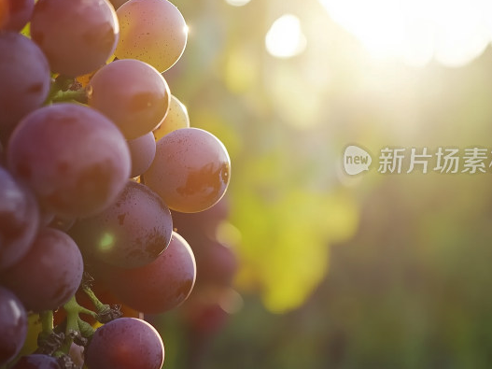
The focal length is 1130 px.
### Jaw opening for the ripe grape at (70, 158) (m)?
Roughly 0.020 m.

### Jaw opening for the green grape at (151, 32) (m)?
Roughly 0.017 m.

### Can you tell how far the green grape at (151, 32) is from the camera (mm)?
Roughly 250 mm.

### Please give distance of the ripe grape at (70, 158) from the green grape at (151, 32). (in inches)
Roughly 2.3 in.

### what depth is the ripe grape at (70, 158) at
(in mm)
Roughly 201 mm.

